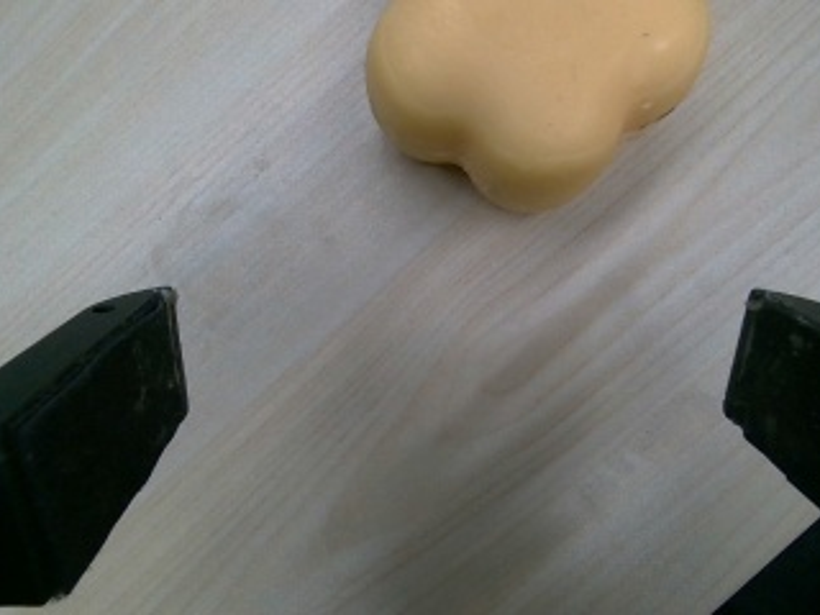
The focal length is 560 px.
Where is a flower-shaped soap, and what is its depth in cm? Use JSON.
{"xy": [513, 83], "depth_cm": 9.6}
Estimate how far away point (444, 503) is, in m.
0.127
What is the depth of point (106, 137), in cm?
13.4
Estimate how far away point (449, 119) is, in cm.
10.1
